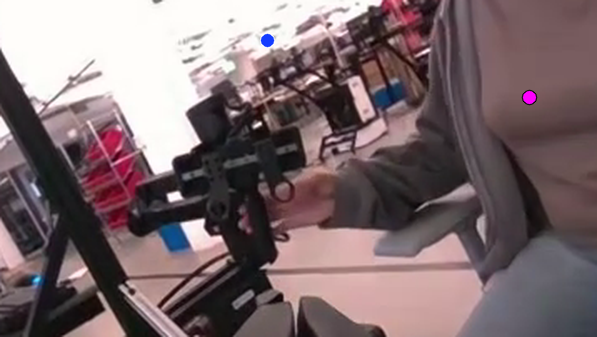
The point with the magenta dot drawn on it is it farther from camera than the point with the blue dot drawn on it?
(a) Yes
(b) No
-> (b)
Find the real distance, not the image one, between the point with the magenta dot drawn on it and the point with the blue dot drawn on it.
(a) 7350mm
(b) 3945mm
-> (b)
